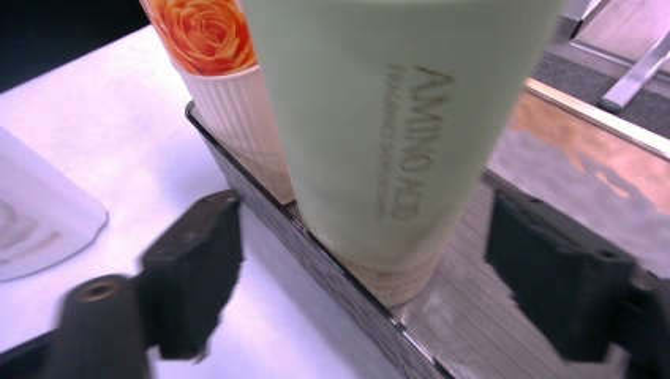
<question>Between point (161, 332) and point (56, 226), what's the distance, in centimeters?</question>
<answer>20.6 centimeters.</answer>
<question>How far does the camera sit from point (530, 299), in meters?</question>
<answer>0.081 meters.</answer>
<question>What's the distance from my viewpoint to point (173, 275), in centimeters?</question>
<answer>6.3 centimeters.</answer>
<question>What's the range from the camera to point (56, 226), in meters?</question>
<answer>0.215 meters.</answer>
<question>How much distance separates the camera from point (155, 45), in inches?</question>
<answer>14.9 inches.</answer>
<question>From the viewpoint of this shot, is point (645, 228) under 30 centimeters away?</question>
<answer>Yes.</answer>
